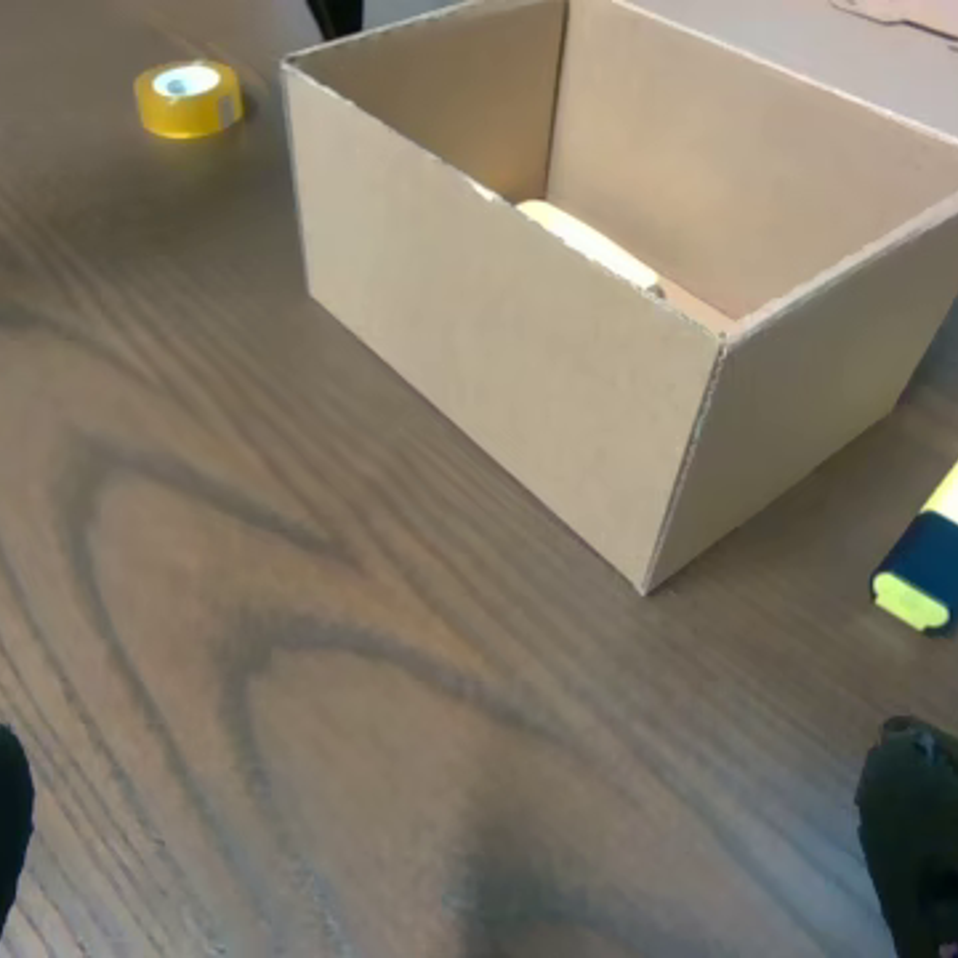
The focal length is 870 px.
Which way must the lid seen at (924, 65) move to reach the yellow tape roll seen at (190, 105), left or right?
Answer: left
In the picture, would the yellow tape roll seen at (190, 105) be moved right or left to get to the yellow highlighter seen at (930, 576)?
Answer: right
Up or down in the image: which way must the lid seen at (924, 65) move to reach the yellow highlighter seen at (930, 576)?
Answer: down
